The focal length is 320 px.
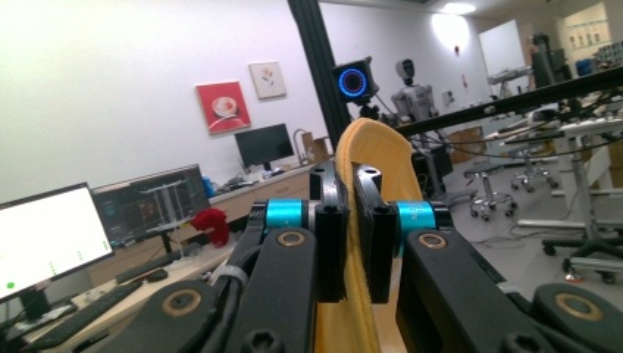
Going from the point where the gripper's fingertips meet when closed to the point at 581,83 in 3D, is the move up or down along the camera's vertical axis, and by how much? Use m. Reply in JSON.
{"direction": "up", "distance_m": 0.219}

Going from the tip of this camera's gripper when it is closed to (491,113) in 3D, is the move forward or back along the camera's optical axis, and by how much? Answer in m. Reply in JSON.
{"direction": "forward", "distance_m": 0.758}

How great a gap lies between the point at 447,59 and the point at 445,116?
16.117 ft

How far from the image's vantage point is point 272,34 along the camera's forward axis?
12.533 ft

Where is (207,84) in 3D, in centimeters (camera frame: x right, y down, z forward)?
(-106.8, -94.2, 327.3)

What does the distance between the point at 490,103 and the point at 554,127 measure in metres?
1.143

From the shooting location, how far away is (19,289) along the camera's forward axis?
124.3 cm

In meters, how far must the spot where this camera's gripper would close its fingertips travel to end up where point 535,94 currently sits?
0.892

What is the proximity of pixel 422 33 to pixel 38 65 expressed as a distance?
4978 mm

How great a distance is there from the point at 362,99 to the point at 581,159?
1.643m

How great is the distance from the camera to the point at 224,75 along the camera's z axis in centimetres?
339.6

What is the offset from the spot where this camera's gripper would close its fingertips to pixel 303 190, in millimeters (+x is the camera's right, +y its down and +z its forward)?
(-91, 131, 3015)

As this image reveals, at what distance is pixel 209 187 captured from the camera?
258.0cm

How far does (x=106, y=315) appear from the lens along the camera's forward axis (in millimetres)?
1169

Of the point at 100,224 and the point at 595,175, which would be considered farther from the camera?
the point at 595,175

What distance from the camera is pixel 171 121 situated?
9.849 feet

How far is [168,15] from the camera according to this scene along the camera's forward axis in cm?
308.2

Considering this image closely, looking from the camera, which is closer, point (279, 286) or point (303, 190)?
point (279, 286)

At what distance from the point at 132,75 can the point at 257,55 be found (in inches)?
54.31

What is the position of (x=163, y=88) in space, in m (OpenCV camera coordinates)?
(-1.395, -0.823, 2.996)

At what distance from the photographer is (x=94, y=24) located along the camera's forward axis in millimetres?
2691

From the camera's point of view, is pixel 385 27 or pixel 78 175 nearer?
pixel 78 175

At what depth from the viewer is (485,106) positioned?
87.7cm

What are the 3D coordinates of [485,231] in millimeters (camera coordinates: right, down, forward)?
(1452, 462, 2652)

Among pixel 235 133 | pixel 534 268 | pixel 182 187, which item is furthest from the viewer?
pixel 235 133

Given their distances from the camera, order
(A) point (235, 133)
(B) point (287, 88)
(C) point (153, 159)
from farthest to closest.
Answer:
(B) point (287, 88) > (A) point (235, 133) > (C) point (153, 159)

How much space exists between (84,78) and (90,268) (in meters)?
1.573
